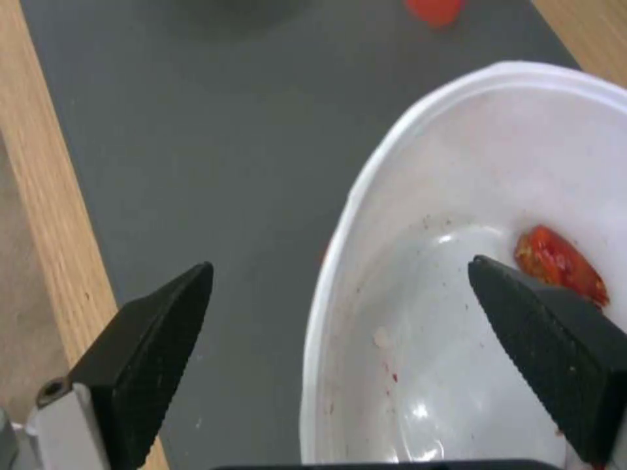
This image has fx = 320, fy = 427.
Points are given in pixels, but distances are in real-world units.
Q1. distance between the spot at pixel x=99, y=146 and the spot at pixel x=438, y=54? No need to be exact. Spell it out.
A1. Twenty-seven centimetres

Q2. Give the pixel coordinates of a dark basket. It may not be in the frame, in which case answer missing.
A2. missing

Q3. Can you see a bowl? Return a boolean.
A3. True

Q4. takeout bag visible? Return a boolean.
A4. False

